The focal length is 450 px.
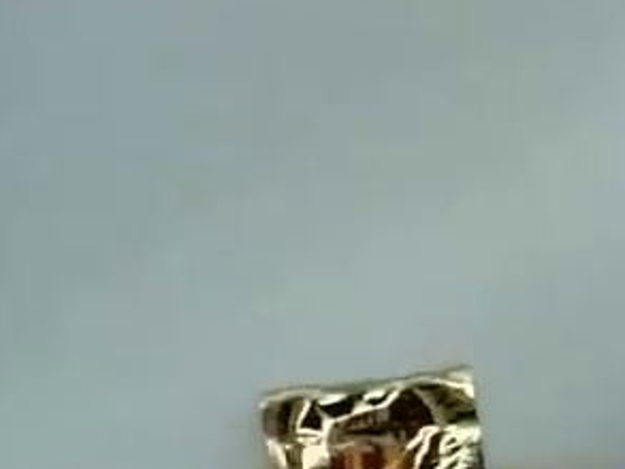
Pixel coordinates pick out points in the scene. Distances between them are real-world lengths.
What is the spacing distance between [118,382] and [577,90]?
8.64 inches

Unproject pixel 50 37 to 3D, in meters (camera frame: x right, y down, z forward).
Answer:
(-0.173, -0.132, 0.238)

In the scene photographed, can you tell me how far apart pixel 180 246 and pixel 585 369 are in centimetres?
14.6

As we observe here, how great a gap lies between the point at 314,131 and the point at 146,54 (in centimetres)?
10.8

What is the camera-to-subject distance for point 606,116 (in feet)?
0.532

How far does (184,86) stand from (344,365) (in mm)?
141

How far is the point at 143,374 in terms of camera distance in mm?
141

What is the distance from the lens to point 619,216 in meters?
0.143

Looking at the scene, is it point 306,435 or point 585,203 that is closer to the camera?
point 306,435

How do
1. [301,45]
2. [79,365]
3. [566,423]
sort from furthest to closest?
[301,45], [79,365], [566,423]

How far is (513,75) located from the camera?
17.5 cm

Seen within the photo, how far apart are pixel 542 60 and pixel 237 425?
0.644 feet

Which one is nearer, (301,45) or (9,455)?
(9,455)

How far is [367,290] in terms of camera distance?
143 mm

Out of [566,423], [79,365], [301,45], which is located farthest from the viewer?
[301,45]

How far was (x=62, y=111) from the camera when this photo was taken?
20.2cm

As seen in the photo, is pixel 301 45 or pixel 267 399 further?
pixel 301 45

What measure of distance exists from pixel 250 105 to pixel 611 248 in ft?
0.497

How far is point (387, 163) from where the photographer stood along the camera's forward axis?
0.162 metres

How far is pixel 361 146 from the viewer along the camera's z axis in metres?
0.167

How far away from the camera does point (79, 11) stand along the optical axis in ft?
0.800

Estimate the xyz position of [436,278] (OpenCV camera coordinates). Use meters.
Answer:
(0.040, 0.014, 0.142)

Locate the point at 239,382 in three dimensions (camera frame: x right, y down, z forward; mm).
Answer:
(-24, 46, 136)
